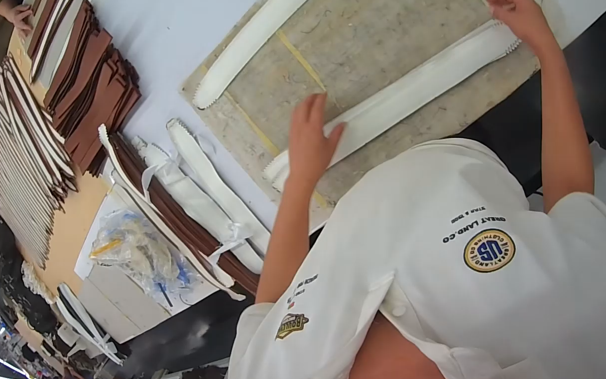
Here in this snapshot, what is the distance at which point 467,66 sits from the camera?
17.98 inches

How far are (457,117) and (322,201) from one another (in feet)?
1.082

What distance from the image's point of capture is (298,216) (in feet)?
1.620

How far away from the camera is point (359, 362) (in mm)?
198

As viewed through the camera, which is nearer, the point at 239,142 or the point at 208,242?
the point at 239,142

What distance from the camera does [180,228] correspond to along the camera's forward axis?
739 millimetres

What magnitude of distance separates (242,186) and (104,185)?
0.470 meters

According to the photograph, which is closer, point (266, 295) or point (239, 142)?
point (266, 295)

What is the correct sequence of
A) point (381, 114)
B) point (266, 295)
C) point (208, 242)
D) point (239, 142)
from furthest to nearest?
point (208, 242), point (239, 142), point (381, 114), point (266, 295)

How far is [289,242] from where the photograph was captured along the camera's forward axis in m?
0.488

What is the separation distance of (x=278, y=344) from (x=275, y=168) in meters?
0.410

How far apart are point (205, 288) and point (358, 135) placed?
675 mm

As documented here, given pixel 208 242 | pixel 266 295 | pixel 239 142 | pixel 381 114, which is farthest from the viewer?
pixel 208 242

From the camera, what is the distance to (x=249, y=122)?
60.9cm

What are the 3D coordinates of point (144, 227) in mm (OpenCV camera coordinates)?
(-437, 112, 766)

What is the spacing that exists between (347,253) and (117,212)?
2.408 ft

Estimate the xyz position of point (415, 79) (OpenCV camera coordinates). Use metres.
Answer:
(0.196, -0.191, 0.488)

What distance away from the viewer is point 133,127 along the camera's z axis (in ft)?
2.178

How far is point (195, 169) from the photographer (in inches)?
26.48

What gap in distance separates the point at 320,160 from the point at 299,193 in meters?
0.063

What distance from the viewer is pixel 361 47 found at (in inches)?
19.71

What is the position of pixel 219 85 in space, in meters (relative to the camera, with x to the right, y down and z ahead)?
(-0.173, -0.206, 0.582)

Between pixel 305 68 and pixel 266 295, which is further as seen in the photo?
pixel 305 68
